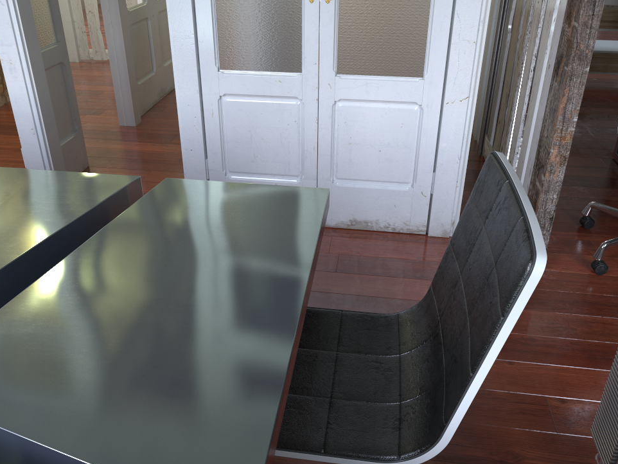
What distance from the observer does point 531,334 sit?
2.07 m

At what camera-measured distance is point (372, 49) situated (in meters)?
2.27

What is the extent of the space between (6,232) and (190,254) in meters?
0.47

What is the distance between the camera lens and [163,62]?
14.5 ft

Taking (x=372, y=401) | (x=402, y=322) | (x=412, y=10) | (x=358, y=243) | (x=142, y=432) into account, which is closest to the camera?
(x=142, y=432)

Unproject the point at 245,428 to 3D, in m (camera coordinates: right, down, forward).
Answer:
(-0.10, 0.30, 0.88)

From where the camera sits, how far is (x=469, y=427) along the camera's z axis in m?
1.72

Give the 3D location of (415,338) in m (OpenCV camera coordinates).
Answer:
(0.24, 0.24, 1.31)

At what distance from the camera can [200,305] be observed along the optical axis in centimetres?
114

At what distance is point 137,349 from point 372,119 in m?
1.66

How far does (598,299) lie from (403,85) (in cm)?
114

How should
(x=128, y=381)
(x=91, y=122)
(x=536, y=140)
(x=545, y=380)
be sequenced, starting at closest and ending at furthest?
1. (x=128, y=381)
2. (x=545, y=380)
3. (x=536, y=140)
4. (x=91, y=122)

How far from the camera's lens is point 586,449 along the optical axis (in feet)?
5.43

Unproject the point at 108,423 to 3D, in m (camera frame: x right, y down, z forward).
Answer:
(-0.31, 0.29, 0.89)

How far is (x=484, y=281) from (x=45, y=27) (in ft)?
8.63

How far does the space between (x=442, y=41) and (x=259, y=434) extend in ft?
5.91

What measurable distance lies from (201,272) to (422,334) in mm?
513

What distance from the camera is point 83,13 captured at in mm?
7747

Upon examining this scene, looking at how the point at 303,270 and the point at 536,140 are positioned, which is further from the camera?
the point at 536,140

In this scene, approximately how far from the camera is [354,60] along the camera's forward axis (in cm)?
230

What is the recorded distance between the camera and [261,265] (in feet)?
4.13

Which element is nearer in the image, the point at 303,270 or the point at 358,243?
the point at 303,270

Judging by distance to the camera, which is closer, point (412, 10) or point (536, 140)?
point (412, 10)
